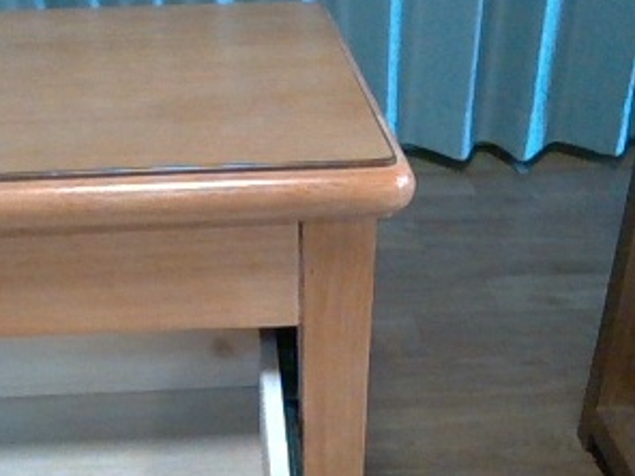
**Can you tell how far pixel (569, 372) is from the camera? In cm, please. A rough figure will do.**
It's about 109 cm away.

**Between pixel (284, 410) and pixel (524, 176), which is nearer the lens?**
That's pixel (284, 410).

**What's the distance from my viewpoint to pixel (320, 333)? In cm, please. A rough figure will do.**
It's roughly 45 cm from the lens.

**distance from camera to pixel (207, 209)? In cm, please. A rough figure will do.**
It's roughly 40 cm from the lens.

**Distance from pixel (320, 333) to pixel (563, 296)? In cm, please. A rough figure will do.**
roughly 89 cm

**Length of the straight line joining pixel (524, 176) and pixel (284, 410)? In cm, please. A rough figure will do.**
Estimated: 130 cm.

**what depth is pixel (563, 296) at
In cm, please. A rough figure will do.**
It's about 126 cm away.

